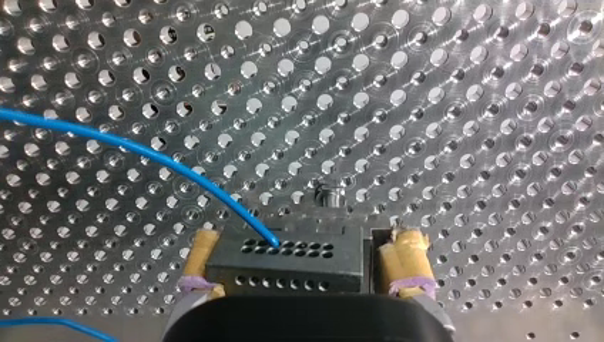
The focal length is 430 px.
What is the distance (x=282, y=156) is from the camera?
0.837 ft

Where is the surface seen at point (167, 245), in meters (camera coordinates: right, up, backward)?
(-0.091, -0.042, -0.287)

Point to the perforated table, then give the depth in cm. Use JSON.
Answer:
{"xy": [462, 107], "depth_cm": 23.7}

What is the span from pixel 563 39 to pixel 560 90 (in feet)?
0.089

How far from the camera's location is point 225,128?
0.248 m

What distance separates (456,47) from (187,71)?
14.3 centimetres

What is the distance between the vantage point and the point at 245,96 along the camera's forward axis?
239 mm

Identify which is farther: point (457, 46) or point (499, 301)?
point (499, 301)

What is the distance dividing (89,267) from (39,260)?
35 mm

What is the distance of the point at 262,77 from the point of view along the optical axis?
0.766ft

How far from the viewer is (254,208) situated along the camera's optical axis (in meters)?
0.272

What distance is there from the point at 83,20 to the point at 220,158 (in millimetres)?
101

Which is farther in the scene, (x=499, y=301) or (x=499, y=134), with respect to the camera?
(x=499, y=301)

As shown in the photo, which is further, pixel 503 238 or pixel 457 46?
pixel 503 238

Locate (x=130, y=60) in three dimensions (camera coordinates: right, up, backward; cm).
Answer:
(-9.4, 6.6, -23.3)

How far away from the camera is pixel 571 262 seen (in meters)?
0.280

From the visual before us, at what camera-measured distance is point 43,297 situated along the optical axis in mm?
315

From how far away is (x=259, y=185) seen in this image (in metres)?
0.263
